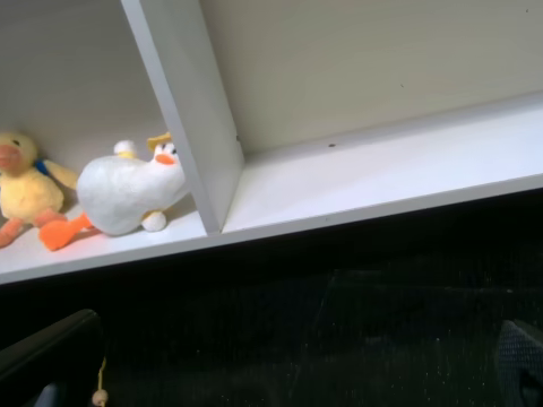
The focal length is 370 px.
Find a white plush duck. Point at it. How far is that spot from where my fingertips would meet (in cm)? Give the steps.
Where the fingertips would meet: at (281, 320), depth: about 9.9 cm
White plush duck: at (129, 188), depth: about 33.3 cm
Forward = object depth - fingertip depth = 33.3 - 9.9 = 23.4 cm
Right of the fingertips: about -13.6 cm
Down from the fingertips: about -4.8 cm
Distance = sqrt(forward^2 + right^2 + down^2) = sqrt(23.4^2 + (-13.6)^2 + (-4.8)^2) = 27.5 cm
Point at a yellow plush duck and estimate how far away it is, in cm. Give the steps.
Location: (28, 192)
Opposite edges: (15, 237), (34, 142)
Size in the image = sqrt((34 - 15)^2 + (237 - 142)^2) = 97 px
Real size: about 11.4 cm
Depth = focal length * real size / size in the image = 370 * 11.4 / 97 = 43.5 cm
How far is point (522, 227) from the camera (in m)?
0.369
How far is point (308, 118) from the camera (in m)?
0.481
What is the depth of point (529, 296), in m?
0.297
